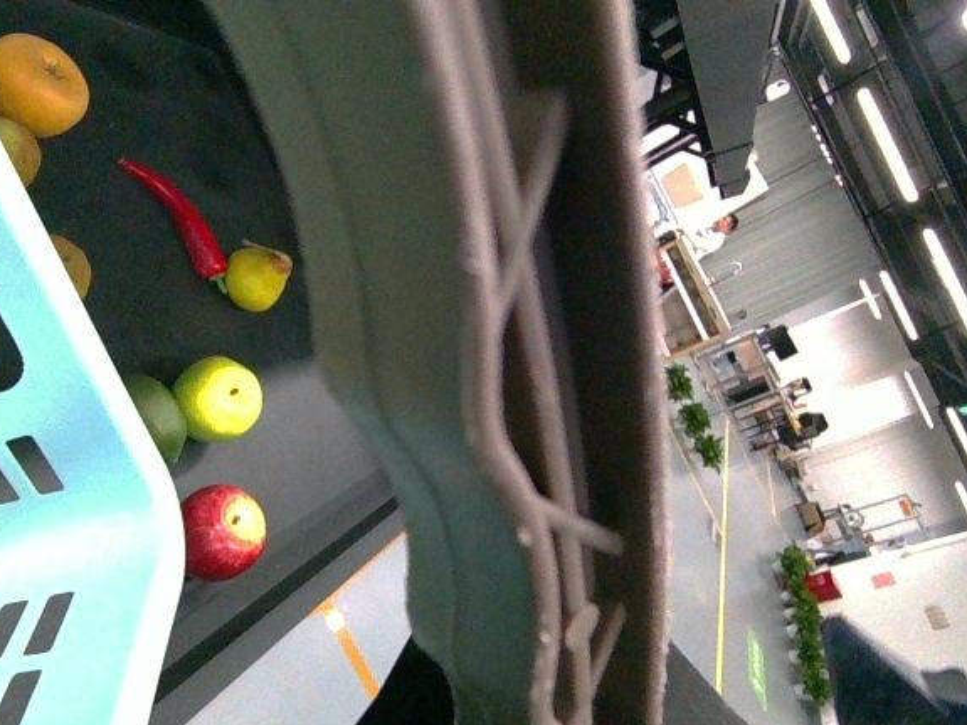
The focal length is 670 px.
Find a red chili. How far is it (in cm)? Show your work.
Position in the image: (207, 256)
Edge pixels: (143, 165), (221, 274)
Span in pixels = sqrt((221 - 143)**2 + (274 - 165)**2) = 134 px
Physical span ~ 13.2 cm
Distance = focal length * physical span / span in pixels = 670 * 13.2 / 134 = 66.0 cm
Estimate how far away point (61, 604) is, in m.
0.22
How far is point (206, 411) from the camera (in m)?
0.58
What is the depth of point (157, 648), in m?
0.21
